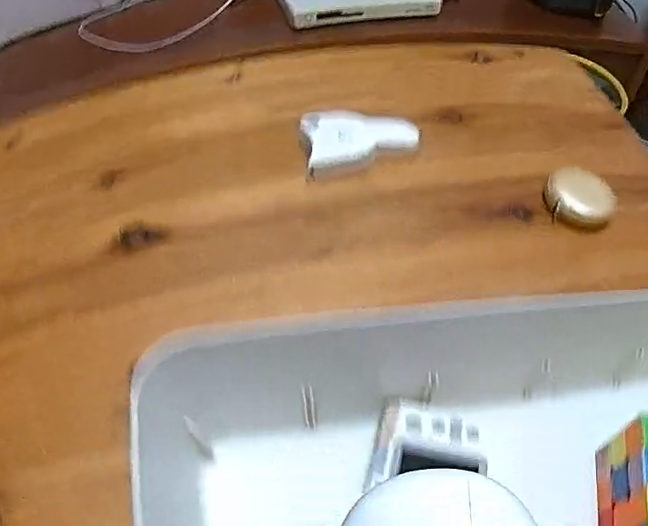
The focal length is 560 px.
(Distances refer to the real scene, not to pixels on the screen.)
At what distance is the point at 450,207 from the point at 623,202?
0.466 ft

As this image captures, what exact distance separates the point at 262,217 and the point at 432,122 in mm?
162

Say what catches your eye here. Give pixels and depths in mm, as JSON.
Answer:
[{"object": "white tray", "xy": [435, 323], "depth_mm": 220}, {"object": "wooden table", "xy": [72, 269], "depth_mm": 341}, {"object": "gold round case", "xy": [581, 198], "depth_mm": 360}]

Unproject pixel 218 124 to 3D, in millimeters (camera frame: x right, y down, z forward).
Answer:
(-84, -111, 427)

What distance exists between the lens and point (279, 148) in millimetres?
406

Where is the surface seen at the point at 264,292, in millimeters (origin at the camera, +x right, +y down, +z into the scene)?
(-34, 17, 324)

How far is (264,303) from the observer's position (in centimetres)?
31.9

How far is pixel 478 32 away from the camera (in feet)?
3.640

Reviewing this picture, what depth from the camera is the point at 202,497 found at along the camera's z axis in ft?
0.792

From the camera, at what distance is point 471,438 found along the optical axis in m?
0.241

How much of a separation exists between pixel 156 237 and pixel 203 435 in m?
0.152

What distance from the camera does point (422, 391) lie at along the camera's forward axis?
0.252 meters

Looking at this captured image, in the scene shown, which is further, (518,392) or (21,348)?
(21,348)

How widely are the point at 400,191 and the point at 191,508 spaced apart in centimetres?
24.4

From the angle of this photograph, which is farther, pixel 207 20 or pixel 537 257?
pixel 207 20

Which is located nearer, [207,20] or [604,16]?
[207,20]

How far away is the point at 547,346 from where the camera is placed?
9.49 inches

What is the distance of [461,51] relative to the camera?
1.666ft
